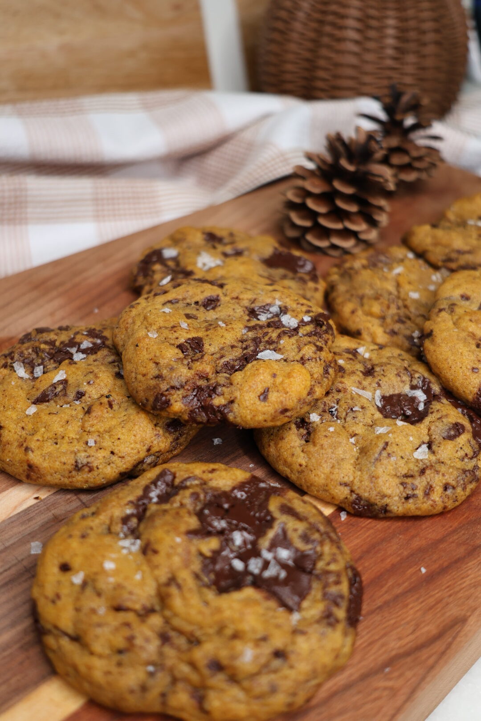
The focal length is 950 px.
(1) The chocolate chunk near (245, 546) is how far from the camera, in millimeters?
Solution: 305
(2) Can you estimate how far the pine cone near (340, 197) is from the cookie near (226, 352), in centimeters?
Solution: 14.5
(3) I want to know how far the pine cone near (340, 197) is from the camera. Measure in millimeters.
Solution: 454
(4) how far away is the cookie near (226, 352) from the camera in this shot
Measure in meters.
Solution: 0.342
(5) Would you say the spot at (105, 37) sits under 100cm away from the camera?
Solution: yes
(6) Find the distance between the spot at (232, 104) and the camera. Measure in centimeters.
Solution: 54.9
